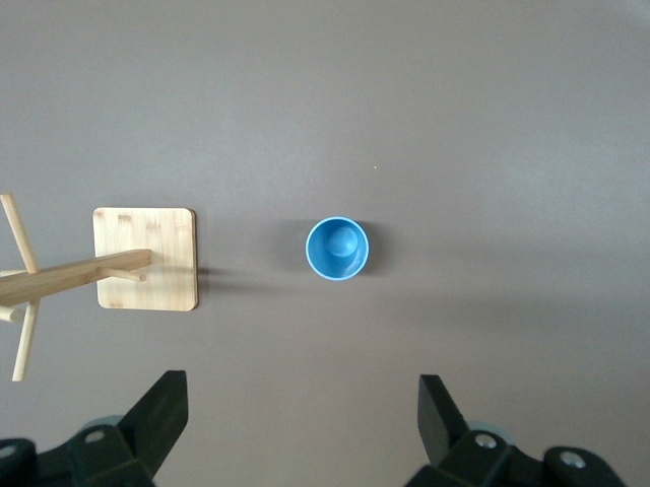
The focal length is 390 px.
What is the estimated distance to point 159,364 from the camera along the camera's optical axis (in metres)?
0.637

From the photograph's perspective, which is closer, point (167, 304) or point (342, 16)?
point (342, 16)

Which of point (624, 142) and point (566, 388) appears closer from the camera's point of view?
point (624, 142)

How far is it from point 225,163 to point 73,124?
250mm

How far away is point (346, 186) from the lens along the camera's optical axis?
1.911 ft

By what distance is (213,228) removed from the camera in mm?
605

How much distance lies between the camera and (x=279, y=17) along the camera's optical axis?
0.564 metres

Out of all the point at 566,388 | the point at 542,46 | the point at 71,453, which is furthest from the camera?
the point at 566,388

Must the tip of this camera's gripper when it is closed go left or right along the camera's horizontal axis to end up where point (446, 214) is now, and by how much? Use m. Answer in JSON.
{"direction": "right", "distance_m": 0.183}

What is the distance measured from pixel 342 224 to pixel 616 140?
0.401 meters

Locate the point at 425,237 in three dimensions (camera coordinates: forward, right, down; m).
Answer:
(0.582, 0.143, -0.015)

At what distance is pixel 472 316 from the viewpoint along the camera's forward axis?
58.8 cm

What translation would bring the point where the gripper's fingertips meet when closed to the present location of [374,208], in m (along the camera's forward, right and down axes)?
(0.419, 0.078, -0.120)

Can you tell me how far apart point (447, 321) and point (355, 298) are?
0.141 metres

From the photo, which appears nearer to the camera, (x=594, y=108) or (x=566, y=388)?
(x=594, y=108)

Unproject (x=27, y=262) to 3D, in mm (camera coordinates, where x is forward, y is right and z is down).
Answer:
(393, -302, 15)

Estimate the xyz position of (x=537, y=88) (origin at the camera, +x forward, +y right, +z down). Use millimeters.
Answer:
(546, 293, -223)

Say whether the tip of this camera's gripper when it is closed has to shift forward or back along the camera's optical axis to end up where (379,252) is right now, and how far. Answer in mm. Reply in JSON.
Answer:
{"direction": "forward", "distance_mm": 425}

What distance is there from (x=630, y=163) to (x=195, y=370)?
0.718 metres

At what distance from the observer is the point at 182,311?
625 mm

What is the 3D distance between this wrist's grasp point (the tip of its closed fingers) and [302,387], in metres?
0.485

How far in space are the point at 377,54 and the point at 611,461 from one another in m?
0.702

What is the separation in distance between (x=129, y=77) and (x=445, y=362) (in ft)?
2.120

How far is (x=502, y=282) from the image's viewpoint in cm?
58.0

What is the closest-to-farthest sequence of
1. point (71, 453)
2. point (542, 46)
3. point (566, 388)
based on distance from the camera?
point (71, 453)
point (542, 46)
point (566, 388)

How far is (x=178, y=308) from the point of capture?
2.016ft

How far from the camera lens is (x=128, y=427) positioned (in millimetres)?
115
